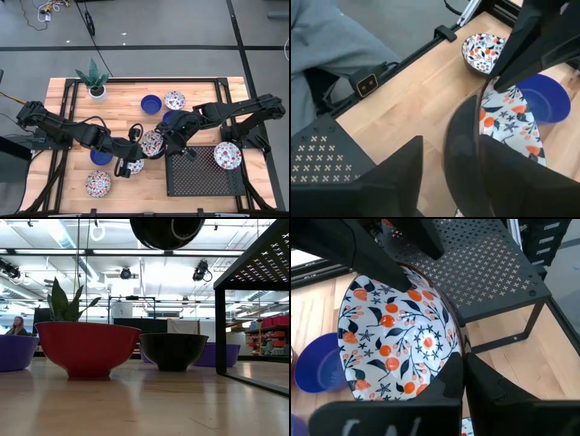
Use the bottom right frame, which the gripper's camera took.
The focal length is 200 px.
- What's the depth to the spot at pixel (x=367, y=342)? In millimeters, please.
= 175
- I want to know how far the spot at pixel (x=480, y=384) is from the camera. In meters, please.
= 0.069
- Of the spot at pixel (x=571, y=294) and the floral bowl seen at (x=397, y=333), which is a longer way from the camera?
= spot at pixel (x=571, y=294)
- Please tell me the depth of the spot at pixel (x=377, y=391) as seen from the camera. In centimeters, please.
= 16.9
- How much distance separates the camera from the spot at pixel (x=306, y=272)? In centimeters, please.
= 57.8
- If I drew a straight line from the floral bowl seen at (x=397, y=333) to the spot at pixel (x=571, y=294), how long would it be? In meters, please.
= 0.645
